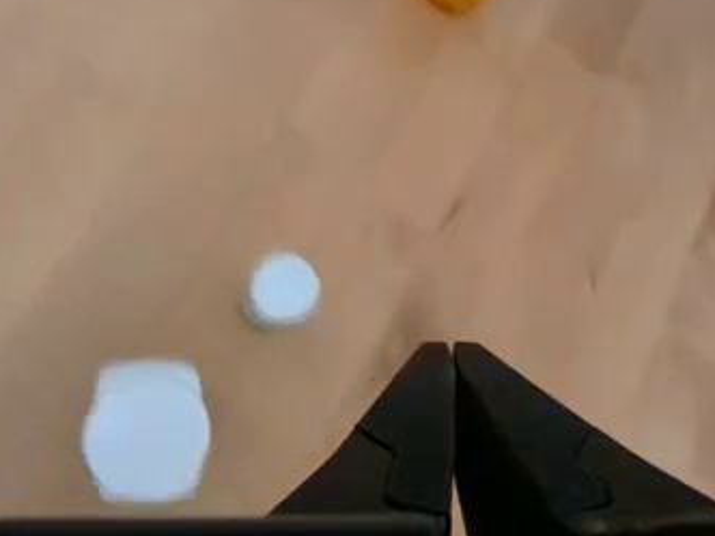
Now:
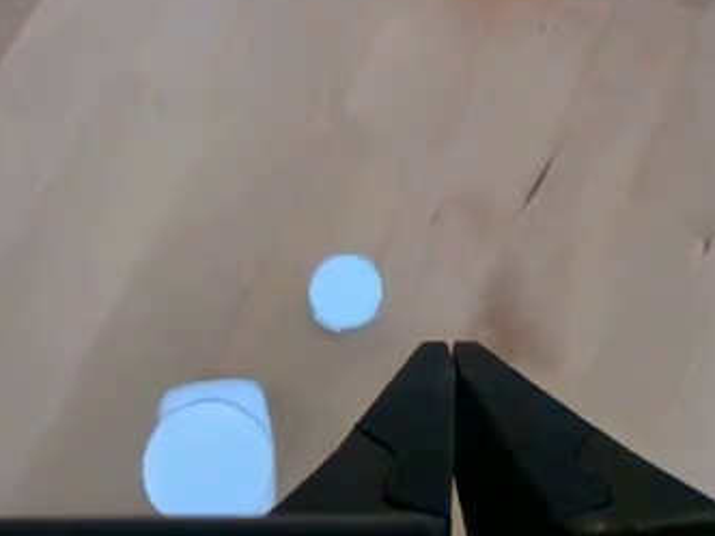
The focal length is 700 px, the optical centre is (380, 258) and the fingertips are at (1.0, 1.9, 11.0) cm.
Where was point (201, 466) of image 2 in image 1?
[143, 445]
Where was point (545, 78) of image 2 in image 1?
[469, 119]
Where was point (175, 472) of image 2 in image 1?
[122, 445]
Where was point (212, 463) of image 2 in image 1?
[154, 443]
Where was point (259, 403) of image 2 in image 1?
[196, 389]
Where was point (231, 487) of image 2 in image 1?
[170, 465]
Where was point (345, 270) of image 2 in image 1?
[287, 268]
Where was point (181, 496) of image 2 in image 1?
[122, 474]
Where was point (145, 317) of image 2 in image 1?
[80, 300]
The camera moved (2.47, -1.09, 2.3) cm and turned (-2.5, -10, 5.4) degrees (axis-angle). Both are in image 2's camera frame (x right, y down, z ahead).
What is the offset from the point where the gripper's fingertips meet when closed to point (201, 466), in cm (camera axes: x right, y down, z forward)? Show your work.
Same point in image 1: (143, 445)
Lens distortion: small
Without the rotation = (143, 445) rotated by (2.5, 10, -5.4) degrees = (290, 421)
Parallax in x = 290 − 201 = 89 px
Pixels from centre = 290 − 380 = -90 px
Depth = (focal length × move right − pixels from centre × move ahead) / parallax = (700 × 2.47 − (-90) × 2.3) / 89 = (1729 − (-207)) / 89 = 1936 / 89 = 21.8 cm
Right of the camera = (x − centre x) × depth / focal length = (201 − 380) × 21.8 / 700 = -5.6 cm
Down from the camera = (y − centre y) × depth / focal length = (466 − 258) × 21.8 / 700 = 6.5 cm
Offset = (right, down, depth) − fingertips = (-5.6, 6.5, 21.8) − (1.0, 1.9, 11.0) = (-6.6, 4.6, 10.8) cm
Between the fingers? no
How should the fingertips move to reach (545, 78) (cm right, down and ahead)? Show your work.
Same point in image 1: (469, 119)
Lens distortion: small
Without the rotation = (469, 119) rotated by (2.5, 10, -5.4) degrees = (583, 67)
Parallax in x = 583 − 545 = 38 px
Pixels from centre = 583 − 380 = 203 px
Depth = (focal length × move right − pixels from centre × move ahead) / parallax = (700 × 2.47 − 203 × 2.3) / 38 = (1729 − 466.9) / 38 = 1262.1 / 38 = 33.2 cm
Right of the camera = (x − centre x) × depth / focal length = (545 − 380) × 33.2 / 700 = 7.8 cm
Down from the camera = (y − centre y) × depth / focal length = (78 − 258) × 33.2 / 700 = -8.5 cm
Offset = (right, down, depth) − fingertips = (7.8, -8.5, 33.2) − (1.0, 1.9, 11.0) = (6.8, -10.4, 22.2) cm
Between the fingers? no
